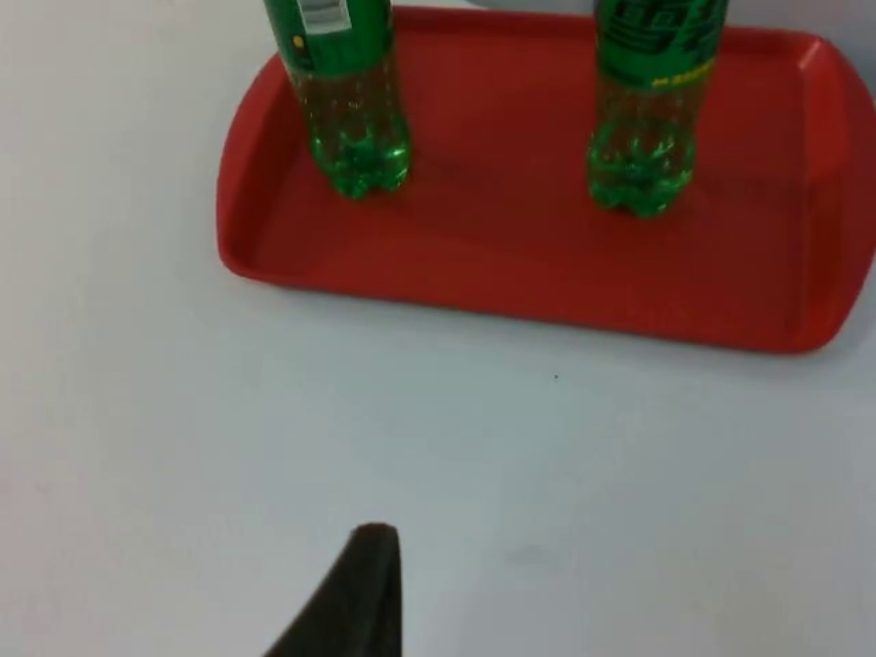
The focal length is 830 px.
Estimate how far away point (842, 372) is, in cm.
43.3
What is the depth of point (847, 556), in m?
0.381
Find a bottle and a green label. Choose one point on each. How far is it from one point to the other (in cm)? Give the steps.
Bottle: pixel (336, 48), depth ≈ 43.1 cm
Green label: pixel (654, 44), depth ≈ 39.5 cm
Gap across the image ≈ 15.5 cm
Depth gap = 43.1 - 39.5 = 3.6 cm
Straight-line distance = sqrt(gap across the image^2 + depth gap^2) = sqrt(15.5^2 + 3.6^2) = 15.9 cm
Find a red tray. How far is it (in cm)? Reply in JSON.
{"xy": [758, 260], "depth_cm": 47.3}
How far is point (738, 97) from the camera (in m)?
0.545
